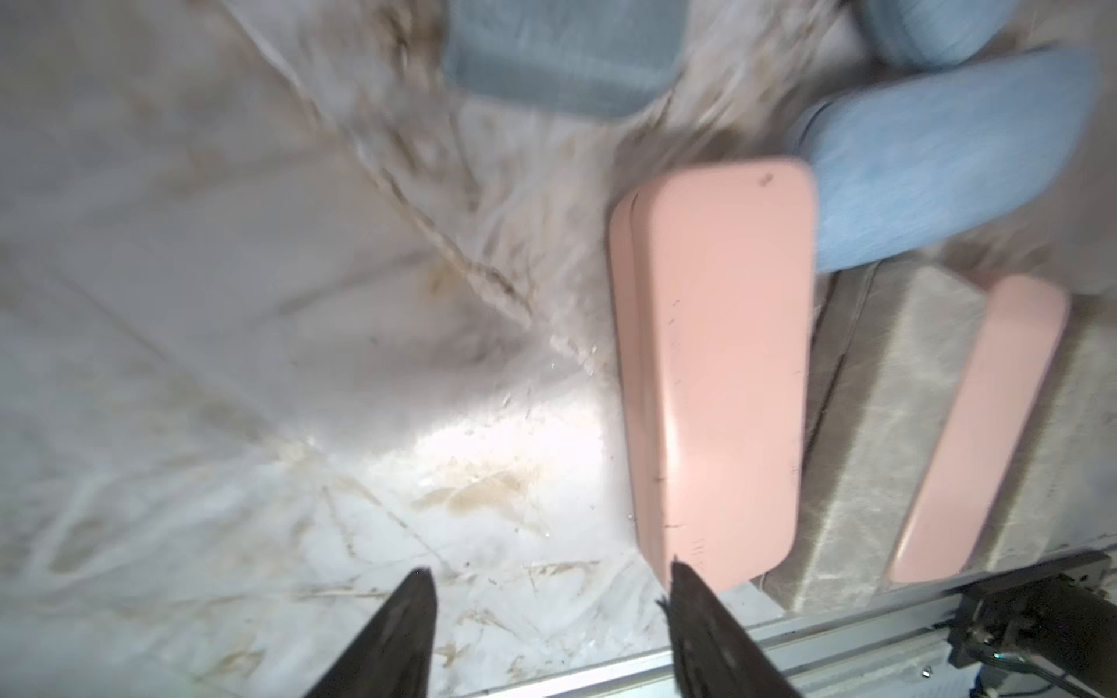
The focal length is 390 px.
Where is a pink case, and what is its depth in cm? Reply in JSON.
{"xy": [711, 234], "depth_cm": 12.0}
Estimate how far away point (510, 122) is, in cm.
12.4
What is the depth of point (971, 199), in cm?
14.8
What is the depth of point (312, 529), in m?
0.136
